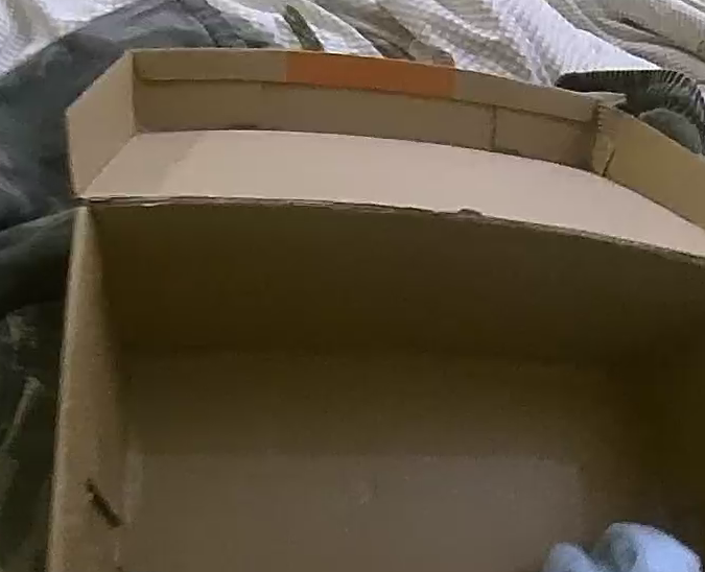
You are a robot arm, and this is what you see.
Input: Give the depth of pixel <511, 314> relative to the camera.
Output: 27.2 centimeters
Input: Which is closer: pixel <264, 96>, pixel <264, 263>?
Output: pixel <264, 263>
Input: Estimate the camera's range to pixel <331, 352>.
Output: 29.2 centimeters
Input: I want the one farther from the camera, pixel <106, 421> or pixel <74, 450>.
Output: pixel <106, 421>
